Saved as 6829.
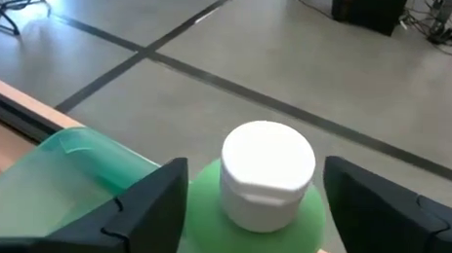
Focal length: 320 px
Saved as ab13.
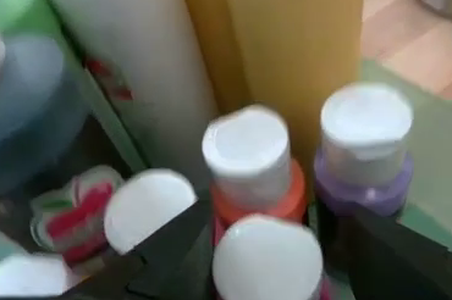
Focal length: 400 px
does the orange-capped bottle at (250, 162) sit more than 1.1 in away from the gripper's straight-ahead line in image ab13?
No.
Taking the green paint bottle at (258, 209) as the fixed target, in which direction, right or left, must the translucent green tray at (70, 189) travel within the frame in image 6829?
right
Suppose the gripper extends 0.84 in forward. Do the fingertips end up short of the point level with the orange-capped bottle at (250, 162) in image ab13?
No.
